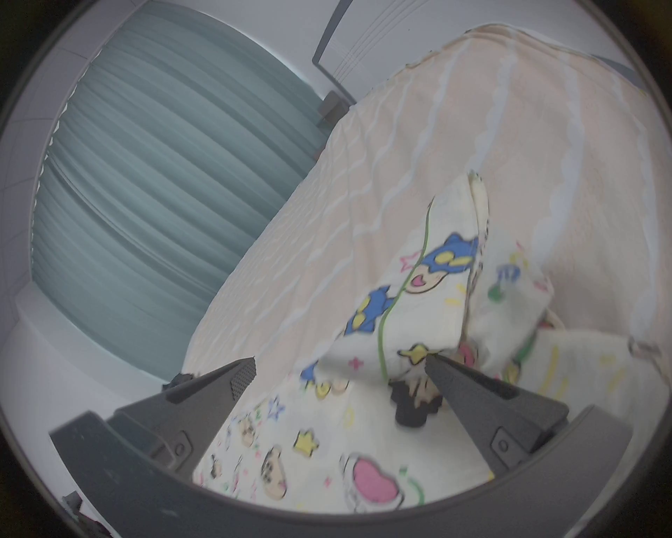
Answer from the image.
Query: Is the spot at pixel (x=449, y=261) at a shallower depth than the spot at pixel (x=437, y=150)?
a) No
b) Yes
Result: b
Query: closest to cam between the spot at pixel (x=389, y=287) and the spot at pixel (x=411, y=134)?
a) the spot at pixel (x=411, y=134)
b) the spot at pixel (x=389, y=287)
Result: b
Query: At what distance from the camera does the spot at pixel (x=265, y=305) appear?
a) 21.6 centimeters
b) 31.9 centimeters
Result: b
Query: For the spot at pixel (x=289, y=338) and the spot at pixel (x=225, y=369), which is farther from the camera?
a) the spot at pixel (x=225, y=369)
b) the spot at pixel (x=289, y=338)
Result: b
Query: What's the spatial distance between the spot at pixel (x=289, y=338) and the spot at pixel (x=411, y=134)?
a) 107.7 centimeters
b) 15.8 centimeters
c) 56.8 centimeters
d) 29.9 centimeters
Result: d
